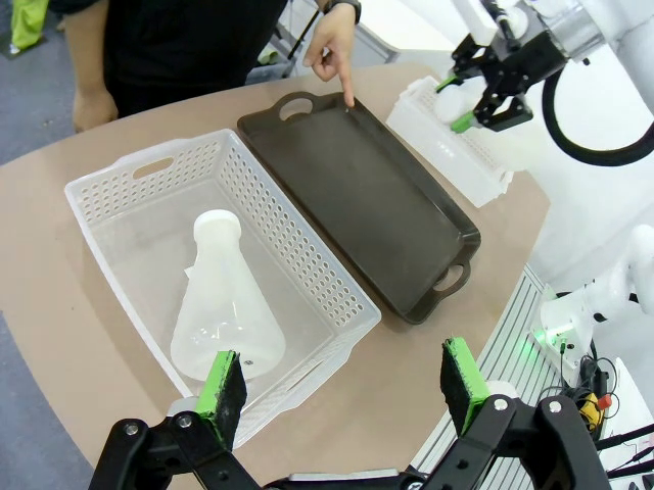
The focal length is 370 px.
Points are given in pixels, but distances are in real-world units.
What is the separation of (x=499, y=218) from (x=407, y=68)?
502mm

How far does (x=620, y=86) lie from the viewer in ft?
3.275

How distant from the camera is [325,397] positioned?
1.284 feet

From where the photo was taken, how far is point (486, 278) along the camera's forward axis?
2.061 ft

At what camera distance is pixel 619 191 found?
1173mm

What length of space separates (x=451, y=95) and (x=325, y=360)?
348 mm

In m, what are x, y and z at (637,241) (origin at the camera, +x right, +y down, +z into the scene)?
(0.703, -0.019, 0.623)

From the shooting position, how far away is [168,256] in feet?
1.275

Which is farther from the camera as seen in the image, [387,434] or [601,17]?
[387,434]

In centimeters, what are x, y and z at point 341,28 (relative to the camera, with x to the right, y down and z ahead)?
(2.4, -34.6, 50.5)

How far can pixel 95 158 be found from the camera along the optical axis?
0.401 metres

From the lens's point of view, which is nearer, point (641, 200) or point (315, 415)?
point (315, 415)

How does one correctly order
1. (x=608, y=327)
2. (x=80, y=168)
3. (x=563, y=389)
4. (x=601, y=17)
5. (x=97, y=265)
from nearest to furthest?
(x=601, y=17), (x=97, y=265), (x=80, y=168), (x=563, y=389), (x=608, y=327)

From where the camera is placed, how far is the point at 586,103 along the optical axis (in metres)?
1.141

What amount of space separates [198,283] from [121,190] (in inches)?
5.81

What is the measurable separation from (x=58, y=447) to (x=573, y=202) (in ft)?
7.098

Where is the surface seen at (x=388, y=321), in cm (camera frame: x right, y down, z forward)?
(8.3, 9.5, 48.2)

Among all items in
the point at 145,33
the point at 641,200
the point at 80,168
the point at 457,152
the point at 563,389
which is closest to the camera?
the point at 80,168

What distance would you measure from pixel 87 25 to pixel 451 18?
4.941 feet

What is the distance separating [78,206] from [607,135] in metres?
1.655

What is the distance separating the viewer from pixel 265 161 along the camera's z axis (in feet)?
1.696

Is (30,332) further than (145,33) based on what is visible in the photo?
No

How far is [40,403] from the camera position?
863 millimetres
